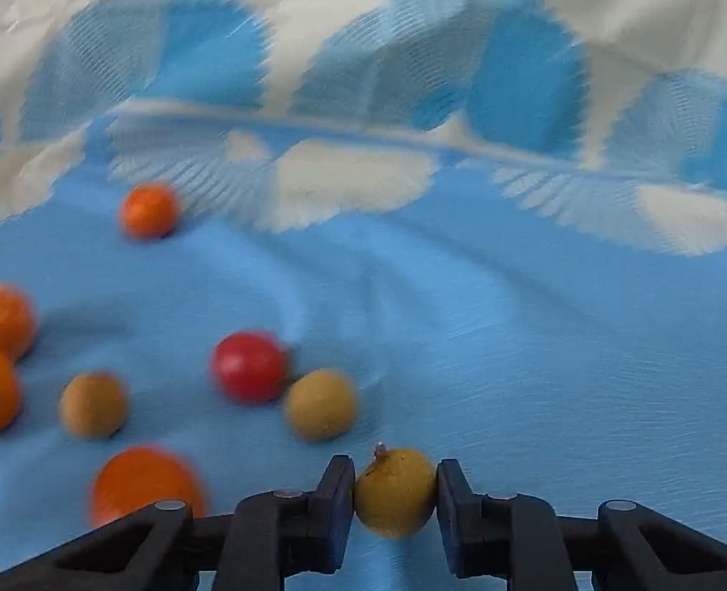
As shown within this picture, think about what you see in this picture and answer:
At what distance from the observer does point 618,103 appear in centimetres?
46.9

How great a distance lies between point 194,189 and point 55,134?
0.658 ft

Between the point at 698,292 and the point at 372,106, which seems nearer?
the point at 698,292

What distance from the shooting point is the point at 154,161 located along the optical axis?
40.3 cm

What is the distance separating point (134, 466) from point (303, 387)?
70 millimetres

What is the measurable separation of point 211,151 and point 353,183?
124 millimetres

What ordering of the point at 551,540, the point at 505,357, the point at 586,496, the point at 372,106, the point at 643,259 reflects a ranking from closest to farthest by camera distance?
the point at 551,540
the point at 586,496
the point at 505,357
the point at 643,259
the point at 372,106

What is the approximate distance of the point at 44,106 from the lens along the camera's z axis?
1.421 feet

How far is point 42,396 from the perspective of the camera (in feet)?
0.66

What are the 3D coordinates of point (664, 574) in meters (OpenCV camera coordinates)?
(0.042, 0.038, 0.059)

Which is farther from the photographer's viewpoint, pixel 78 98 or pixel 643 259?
pixel 78 98

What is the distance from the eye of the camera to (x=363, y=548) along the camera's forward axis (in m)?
0.15

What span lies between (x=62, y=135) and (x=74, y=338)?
30.6 cm

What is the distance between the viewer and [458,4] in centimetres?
39.9

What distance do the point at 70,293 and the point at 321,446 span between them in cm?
17.7

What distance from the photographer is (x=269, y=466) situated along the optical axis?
182 millimetres

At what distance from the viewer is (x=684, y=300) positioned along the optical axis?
0.29 metres

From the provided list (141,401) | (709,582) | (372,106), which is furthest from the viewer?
(372,106)

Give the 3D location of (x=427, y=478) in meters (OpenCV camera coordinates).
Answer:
(0.014, 0.042, 0.118)

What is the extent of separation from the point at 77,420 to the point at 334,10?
377mm

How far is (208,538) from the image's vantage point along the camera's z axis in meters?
0.08

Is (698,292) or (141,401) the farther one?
(698,292)

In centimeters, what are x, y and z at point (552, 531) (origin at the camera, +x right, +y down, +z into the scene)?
(3.0, 3.8, 7.7)
